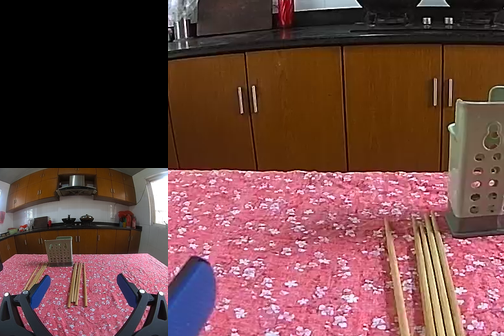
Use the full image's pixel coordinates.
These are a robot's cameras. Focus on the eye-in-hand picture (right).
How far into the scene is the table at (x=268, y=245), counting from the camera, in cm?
around 40.6 cm

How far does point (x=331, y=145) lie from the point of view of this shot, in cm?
around 160.5 cm

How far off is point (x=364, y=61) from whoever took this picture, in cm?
around 146.2 cm

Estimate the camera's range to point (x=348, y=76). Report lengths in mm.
around 1490 mm

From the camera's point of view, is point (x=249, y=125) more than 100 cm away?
yes

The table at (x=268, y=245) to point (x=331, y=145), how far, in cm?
around 121.2 cm

